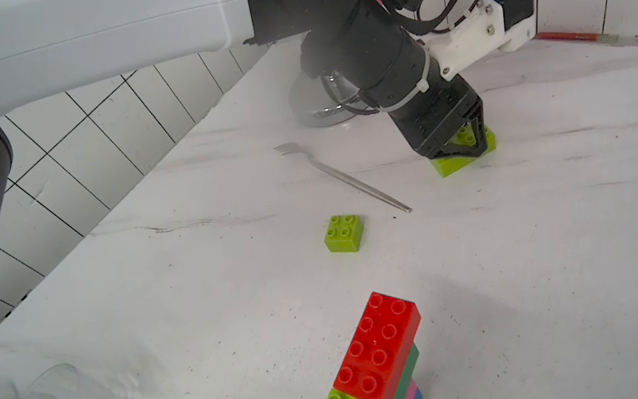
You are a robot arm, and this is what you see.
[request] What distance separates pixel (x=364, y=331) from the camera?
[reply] 25.2 centimetres
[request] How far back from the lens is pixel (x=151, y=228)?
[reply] 59.3 centimetres
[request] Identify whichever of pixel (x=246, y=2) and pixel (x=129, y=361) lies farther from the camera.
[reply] pixel (x=129, y=361)
